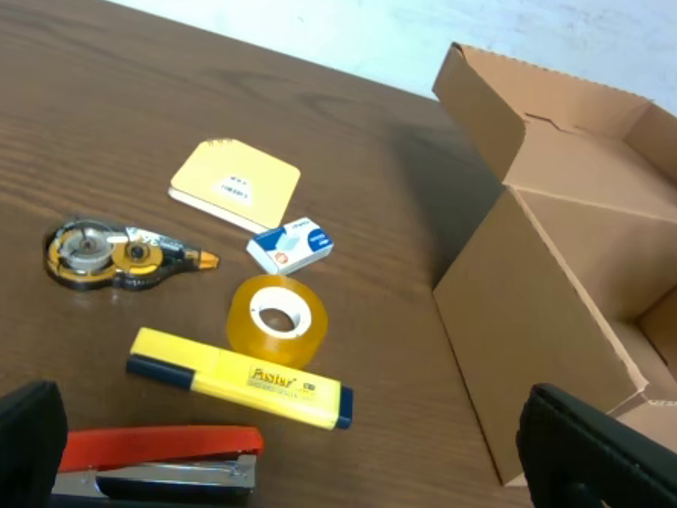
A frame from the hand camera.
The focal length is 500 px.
Suppose the picture is rotated 360 degrees. Which side of the gripper would the red stapler @ (168, 462) then be on, left or right?
a) left
b) right
a
If the camera rolled a half turn around its lens axis, which side of the image would the red stapler @ (168, 462) be on, left or right?
a) right
b) left
a
